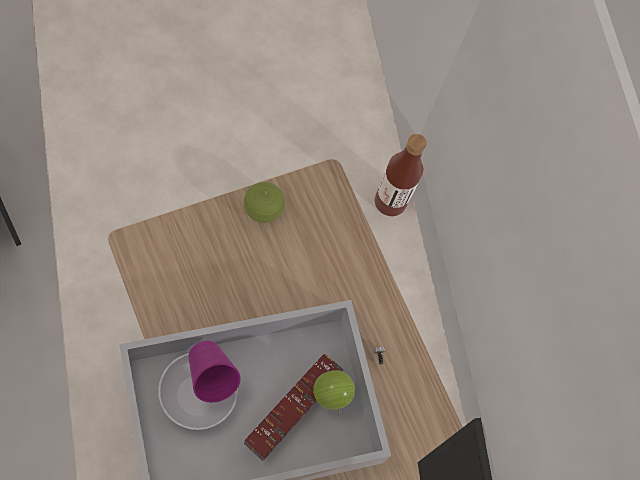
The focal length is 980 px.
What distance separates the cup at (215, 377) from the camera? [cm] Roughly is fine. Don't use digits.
one hundred fifty-six centimetres

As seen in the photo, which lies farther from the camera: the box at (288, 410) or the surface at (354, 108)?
the surface at (354, 108)

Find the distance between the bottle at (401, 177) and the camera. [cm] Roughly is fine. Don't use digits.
one hundred sixty-two centimetres

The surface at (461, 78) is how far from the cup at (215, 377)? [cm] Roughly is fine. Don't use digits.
one hundred seventeen centimetres

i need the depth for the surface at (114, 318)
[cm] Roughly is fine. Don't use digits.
one hundred sixty-three centimetres

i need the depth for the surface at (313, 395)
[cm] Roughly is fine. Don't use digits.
one hundred fifty-eight centimetres

